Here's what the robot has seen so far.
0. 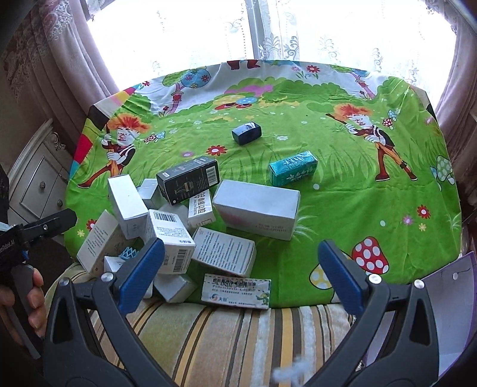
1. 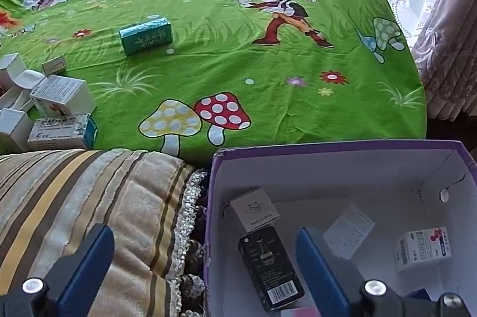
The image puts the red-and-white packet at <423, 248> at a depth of 25.3 centimeters.
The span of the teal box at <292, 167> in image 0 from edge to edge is 3.4 centimeters.
